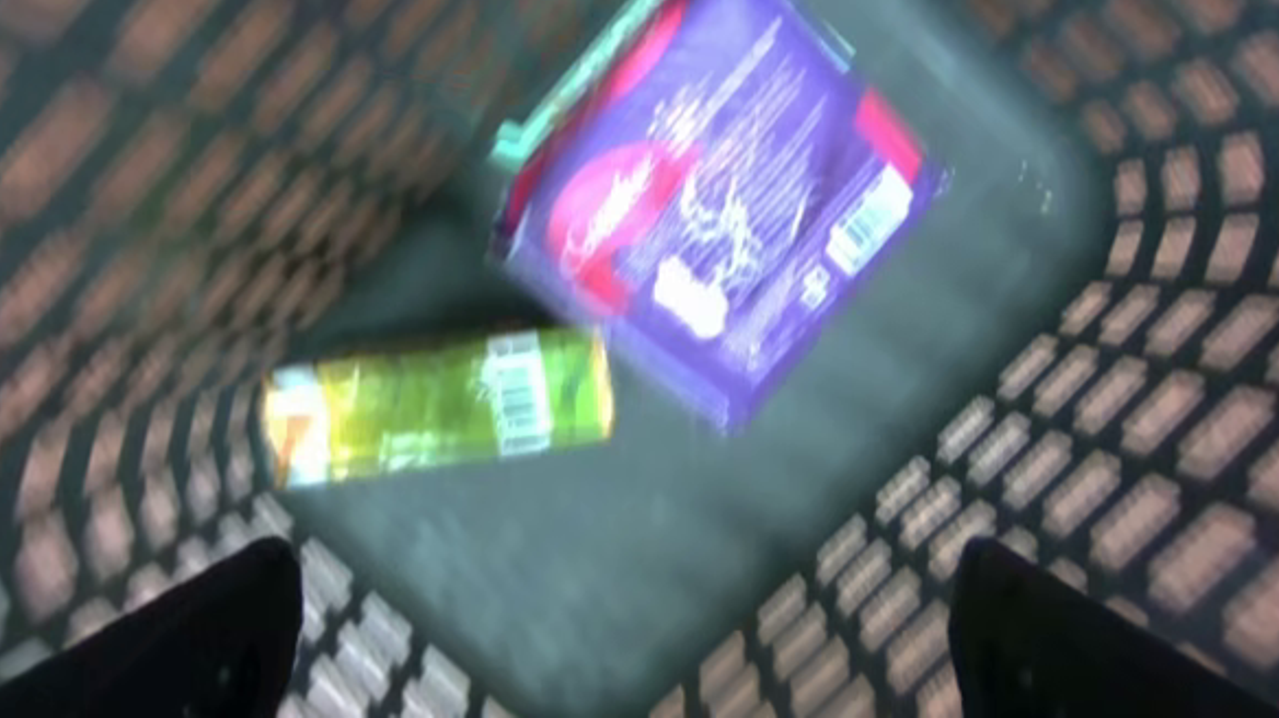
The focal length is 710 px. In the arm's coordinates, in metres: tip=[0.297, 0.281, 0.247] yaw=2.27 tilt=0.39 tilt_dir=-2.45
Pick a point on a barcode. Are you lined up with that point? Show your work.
Barcode: at (515, 355)
Where the gripper would land: (610, 386)
Error right in the picture ≈ -0.035 m
Error up in the picture ≈ 0.013 m
Picture right, in the arm's axes = (cos(yaw), sin(yaw)) = (cos(2.27), sin(2.27)) = (-0.644, 0.765)
Picture up, in the arm's axes = (-sin(yaw), cos(yaw)) = (-0.765, -0.644)
Move = error right × picture right + error up × picture up = -0.035 × (-0.644, 0.765) + 0.013 × (-0.765, -0.644) = (0.013, -0.035) m
Target = tip + move = (0.297, 0.281) + (0.013, -0.035) = (0.310, 0.246) m
Length of the move = √(0.013² + (-0.035)²) = 0.037 m
Lined up (within 0.02 m)? 0.037 ≥ 0.02, so no
